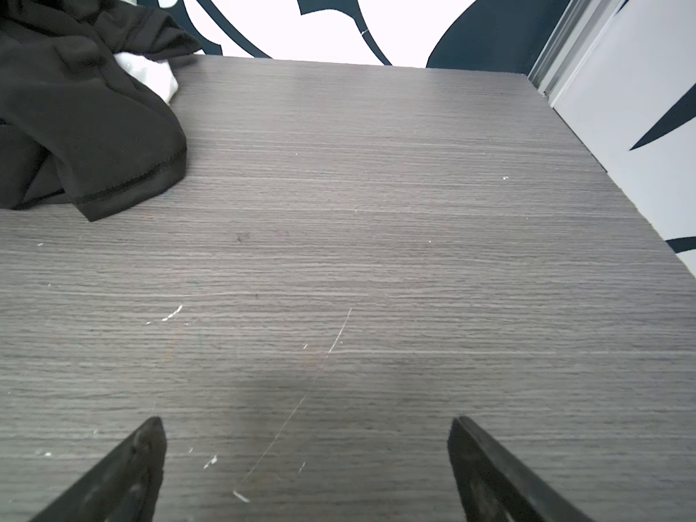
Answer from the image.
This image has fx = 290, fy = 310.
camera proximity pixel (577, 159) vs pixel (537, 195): Pixel (537, 195).
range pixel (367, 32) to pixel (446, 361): 0.38m.
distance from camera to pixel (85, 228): 0.17m.
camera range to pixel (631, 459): 0.15m.
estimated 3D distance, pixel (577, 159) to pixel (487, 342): 0.23m.
